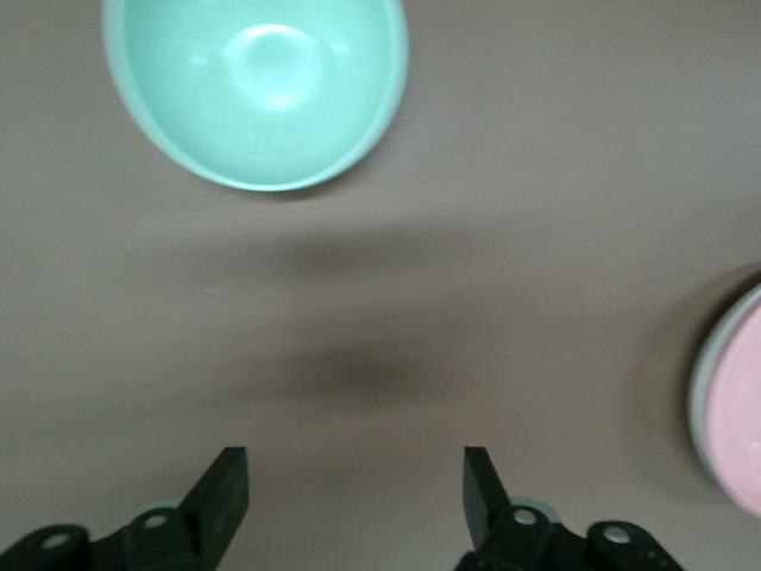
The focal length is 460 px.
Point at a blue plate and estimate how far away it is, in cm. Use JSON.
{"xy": [263, 94], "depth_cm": 26.6}
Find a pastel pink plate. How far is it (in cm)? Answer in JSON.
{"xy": [725, 391], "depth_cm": 33.7}
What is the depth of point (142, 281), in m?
0.288
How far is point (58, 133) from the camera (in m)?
0.266
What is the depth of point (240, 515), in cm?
14.8
